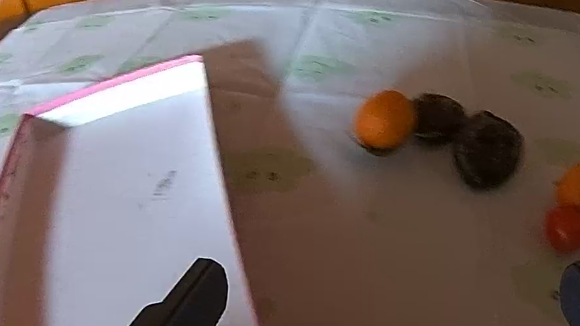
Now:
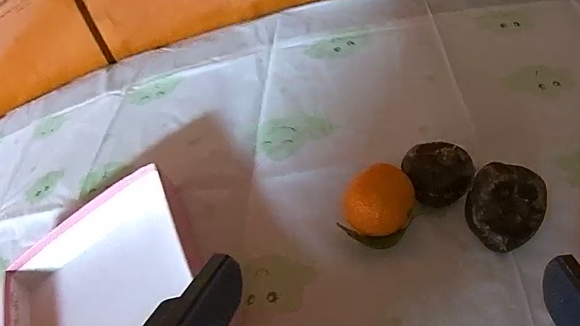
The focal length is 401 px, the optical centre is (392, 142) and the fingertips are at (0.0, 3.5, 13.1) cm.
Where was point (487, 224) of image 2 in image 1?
[468, 161]
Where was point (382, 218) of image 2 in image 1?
[385, 129]
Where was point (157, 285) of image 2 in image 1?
[170, 156]
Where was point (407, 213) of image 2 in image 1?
[405, 135]
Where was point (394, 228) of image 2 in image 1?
[392, 142]
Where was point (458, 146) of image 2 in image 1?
[457, 102]
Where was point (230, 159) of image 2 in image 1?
[263, 75]
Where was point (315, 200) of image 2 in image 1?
[329, 116]
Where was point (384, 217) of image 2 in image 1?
[387, 129]
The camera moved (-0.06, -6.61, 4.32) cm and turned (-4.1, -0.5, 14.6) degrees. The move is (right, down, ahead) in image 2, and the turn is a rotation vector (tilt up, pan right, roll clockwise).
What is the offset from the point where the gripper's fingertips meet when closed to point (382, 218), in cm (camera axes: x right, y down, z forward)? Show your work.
Same point in image 1: (385, 129)
Lens distortion: small
Without the rotation = (385, 129) rotated by (4.1, 0.5, -14.6) degrees = (382, 102)
Shift in y = 102 - 218 = -116 px
Pixels from centre = 102 - 142 = -40 px
Depth = (focal length * move down - pixels from centre * move ahead) / shift = (401 * (-6.61) - (-40) * 4.32) / (-116) = (-2650.61 - (-172.8)) / (-116) = -2477.81 / (-116) = 21.4 cm
Right of the camera = (x - centre x) * depth / focal length = (382 - 392) * 21.4 / 401 = -0.5 cm
Down from the camera = (y - centre y) * depth / focal length = (218 - 142) * 21.4 / 401 = 4.1 cm
From the fingertips = (right, down, depth) - fingertips = (-0.5, 4.1, 21.4) - (0.0, 3.5, 13.1) = (-0.5, 0.6, 8.3) cm
Between the fingers? no
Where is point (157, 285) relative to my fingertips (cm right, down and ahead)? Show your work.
Same point in image 1: (170, 156)
Lens distortion: too large to triangulate
Depth ≈ 21.8 cm
Right of the camera ≈ -15.5 cm
Down from the camera ≈ 9.4 cm
From the fingertips = (right, down, depth) - fingertips = (-15.5, 9.4, 21.8) - (0.0, 3.5, 13.1) = (-15.5, 5.9, 8.7) cm
Between the fingers? no
